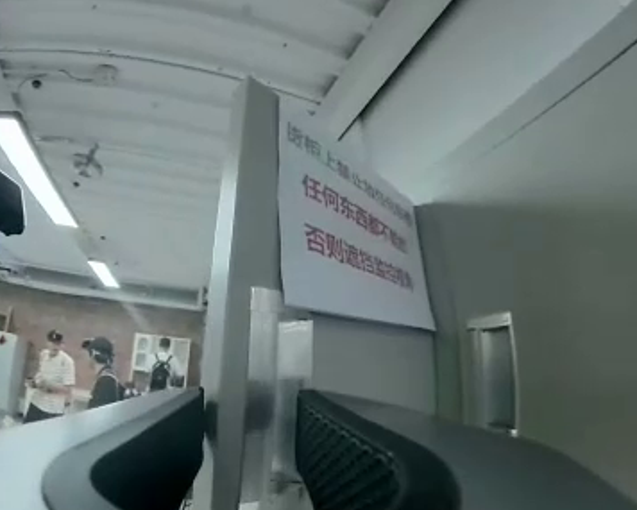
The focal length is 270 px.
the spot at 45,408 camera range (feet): 4.9
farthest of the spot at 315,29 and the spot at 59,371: spot at 59,371
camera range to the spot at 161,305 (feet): 14.5
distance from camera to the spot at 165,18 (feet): 2.6
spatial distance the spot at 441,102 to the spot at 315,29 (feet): 2.1
